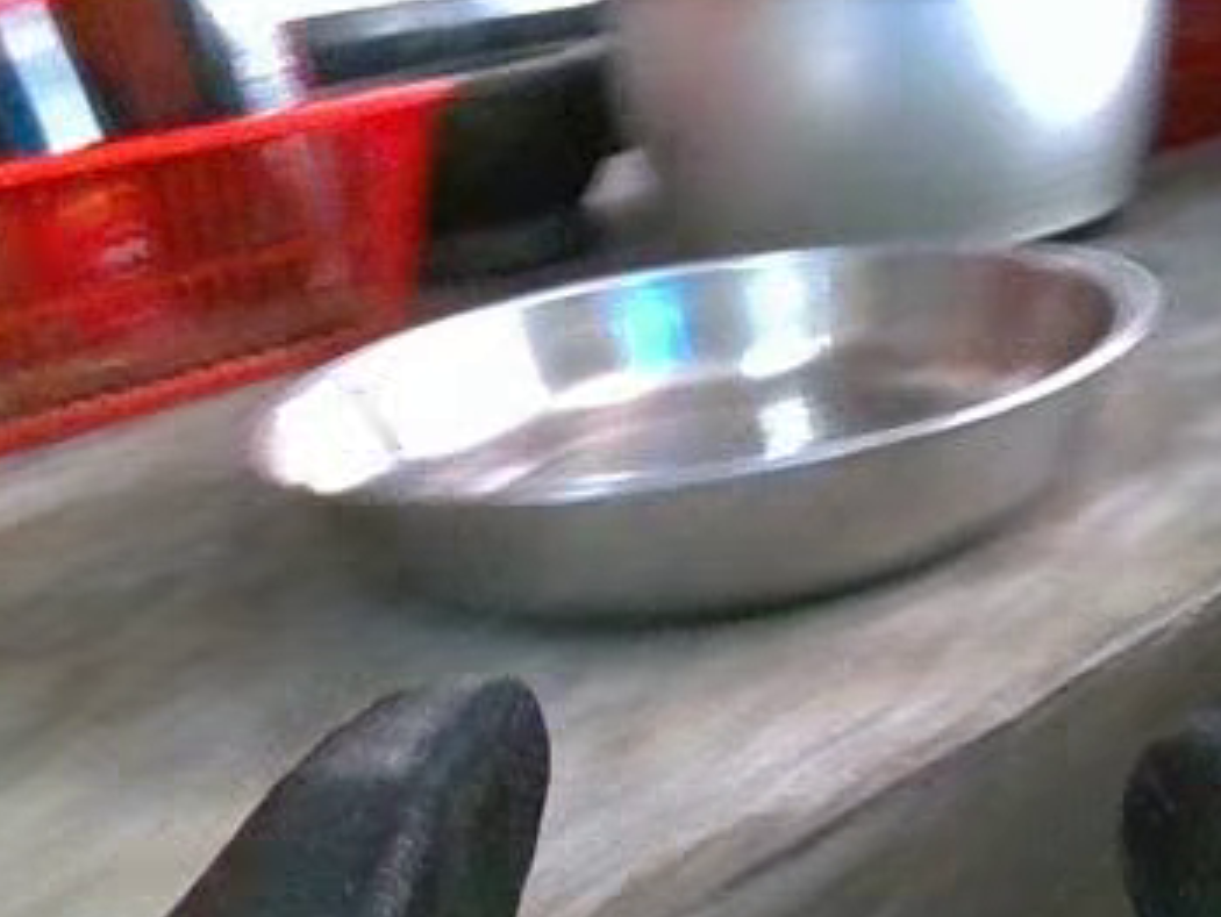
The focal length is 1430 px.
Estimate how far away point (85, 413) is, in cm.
46.0
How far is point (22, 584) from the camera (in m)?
0.34
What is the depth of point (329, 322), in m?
0.50
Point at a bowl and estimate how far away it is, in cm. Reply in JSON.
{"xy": [716, 409], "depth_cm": 33.7}
